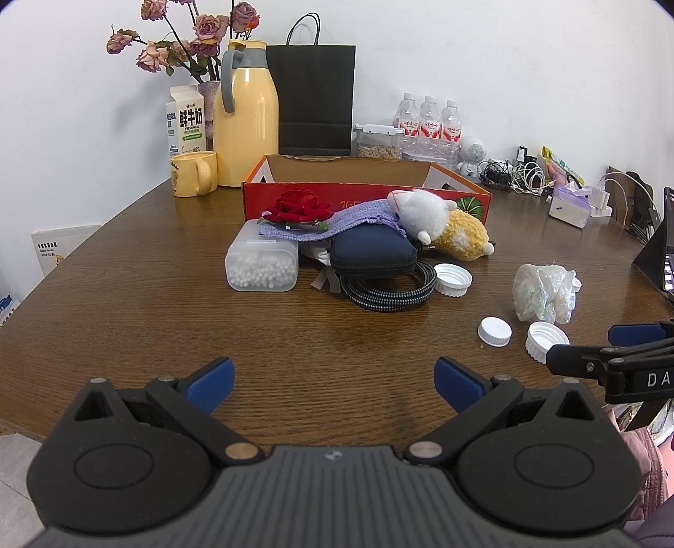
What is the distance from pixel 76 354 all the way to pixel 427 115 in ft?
2.927

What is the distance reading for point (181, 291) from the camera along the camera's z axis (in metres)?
0.277

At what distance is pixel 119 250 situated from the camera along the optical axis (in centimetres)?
34.9

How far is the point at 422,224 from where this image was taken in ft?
0.915

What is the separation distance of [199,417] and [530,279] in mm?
273

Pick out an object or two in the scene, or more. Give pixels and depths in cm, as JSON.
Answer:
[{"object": "fluffy white-and-yellow plush toy", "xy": [442, 225], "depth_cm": 28.8}, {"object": "navy zip pouch", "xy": [373, 252], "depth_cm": 24.9}, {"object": "lilac knitted cloth", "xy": [345, 221], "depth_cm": 29.5}]

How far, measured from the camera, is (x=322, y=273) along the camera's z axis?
0.307 metres

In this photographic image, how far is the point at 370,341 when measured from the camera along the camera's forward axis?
0.234 m

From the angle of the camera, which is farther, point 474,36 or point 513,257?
point 474,36

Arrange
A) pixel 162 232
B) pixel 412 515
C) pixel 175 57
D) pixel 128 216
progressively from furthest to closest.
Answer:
1. pixel 175 57
2. pixel 128 216
3. pixel 162 232
4. pixel 412 515

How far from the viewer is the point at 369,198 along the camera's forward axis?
370 mm

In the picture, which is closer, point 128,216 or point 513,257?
point 513,257

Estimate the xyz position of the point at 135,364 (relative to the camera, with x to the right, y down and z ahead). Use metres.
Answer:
(-0.147, 0.061, 0.192)

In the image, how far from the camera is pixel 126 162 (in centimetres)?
75.7

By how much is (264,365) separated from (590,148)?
1290mm

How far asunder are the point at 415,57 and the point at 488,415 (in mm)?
909

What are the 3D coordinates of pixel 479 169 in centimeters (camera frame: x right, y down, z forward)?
(42.5, -33.4, 81.9)

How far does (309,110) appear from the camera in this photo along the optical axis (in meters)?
0.658
